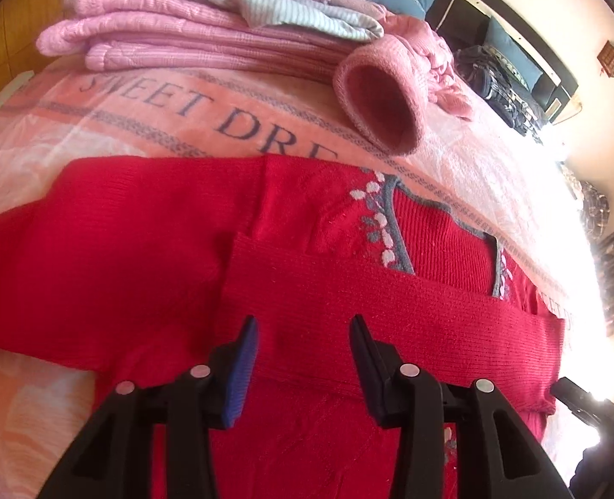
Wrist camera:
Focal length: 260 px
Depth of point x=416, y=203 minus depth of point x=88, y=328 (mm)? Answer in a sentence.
Point x=416, y=203 is farther by 131 millimetres.
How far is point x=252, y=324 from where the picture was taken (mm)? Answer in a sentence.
That's 111 millimetres.
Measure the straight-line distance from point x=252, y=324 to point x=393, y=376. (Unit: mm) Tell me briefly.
Just about 64 millimetres.
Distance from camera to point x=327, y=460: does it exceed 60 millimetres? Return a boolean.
true
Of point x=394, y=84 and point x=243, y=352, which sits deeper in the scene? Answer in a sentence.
Point x=394, y=84 is the more distant one.
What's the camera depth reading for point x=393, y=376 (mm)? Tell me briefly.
Maybe 77 millimetres.
